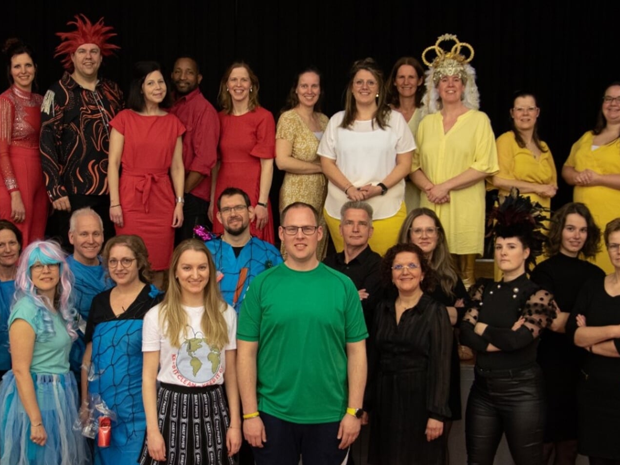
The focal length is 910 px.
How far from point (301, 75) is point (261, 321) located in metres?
1.89

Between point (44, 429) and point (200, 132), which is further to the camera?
point (200, 132)

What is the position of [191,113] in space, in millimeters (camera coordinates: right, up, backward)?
(-657, 659, -5004)

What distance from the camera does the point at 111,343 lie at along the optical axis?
11.9 ft

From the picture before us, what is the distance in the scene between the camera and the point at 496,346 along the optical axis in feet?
12.1

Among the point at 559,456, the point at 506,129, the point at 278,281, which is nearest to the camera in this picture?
the point at 278,281

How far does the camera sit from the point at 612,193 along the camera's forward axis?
501 cm

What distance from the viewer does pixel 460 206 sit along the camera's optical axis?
4.84m

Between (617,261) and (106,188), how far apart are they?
2604 millimetres

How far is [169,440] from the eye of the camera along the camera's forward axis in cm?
344

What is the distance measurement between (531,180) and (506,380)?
1.63m

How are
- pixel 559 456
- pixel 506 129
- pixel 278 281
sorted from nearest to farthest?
pixel 278 281 < pixel 559 456 < pixel 506 129

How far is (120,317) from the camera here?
3.64 meters

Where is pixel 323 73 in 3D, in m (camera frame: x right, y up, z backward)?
(0.10, 1.23, -7.03)

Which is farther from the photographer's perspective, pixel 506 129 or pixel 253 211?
pixel 506 129

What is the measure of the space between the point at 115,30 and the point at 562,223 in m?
4.10

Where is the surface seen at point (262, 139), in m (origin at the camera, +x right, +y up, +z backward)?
(-0.26, 0.51, -4.98)

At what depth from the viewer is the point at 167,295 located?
3477 mm

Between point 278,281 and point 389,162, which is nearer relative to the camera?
point 278,281

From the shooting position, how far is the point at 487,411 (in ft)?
12.3

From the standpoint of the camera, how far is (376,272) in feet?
13.2

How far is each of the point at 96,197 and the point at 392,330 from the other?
1.97 meters

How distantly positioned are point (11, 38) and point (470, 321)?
2.99m
